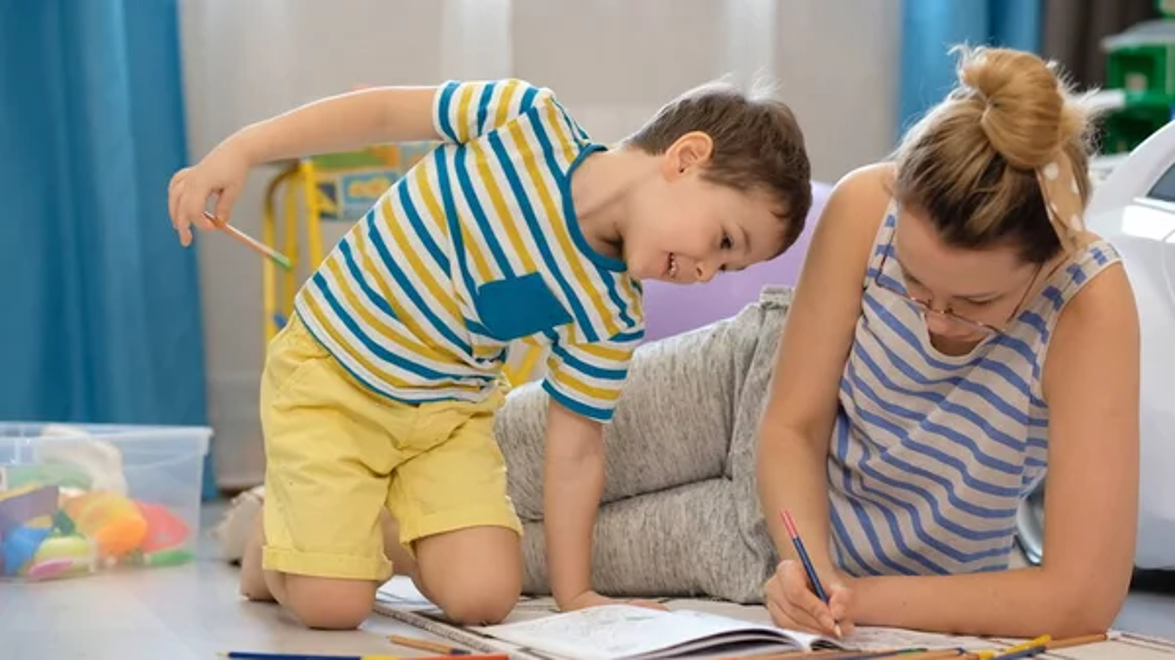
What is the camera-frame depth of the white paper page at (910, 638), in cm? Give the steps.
Edges: (845, 637), (1000, 645)
Actual size parallel to the image plane ≈ 14.6 cm
Size in pixels = sqrt((1000 - 845)^2 + (645 - 637)^2) = 155 px
Focal length ≈ 2830 px
Distance from the camera = focal length * actual size / size in pixels = 2830 * 14.6 / 155 = 266.6 cm
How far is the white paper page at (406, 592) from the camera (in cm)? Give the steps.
Edges: (376, 598), (436, 607)
Actual size parallel to the image plane ≈ 6.8 cm
Size in pixels = sqrt((436 - 376)^2 + (607 - 598)^2) = 61 px
Distance from the camera = focal length * actual size / size in pixels = 2830 * 6.8 / 61 = 315.5 cm
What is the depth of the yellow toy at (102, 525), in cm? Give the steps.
Edges: (83, 492), (129, 553)
Actual size parallel to the image plane ≈ 9.6 cm
Size in pixels = sqrt((129 - 83)^2 + (553 - 492)^2) = 76 px
Distance from the camera = focal length * actual size / size in pixels = 2830 * 9.6 / 76 = 357.5 cm
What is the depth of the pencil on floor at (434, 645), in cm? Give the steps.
Edges: (388, 637), (466, 654)
Actual size parallel to the image plane ≈ 7.8 cm
Size in pixels = sqrt((466 - 388)^2 + (654 - 637)^2) = 80 px
Distance from the camera = focal length * actual size / size in pixels = 2830 * 7.8 / 80 = 275.9 cm
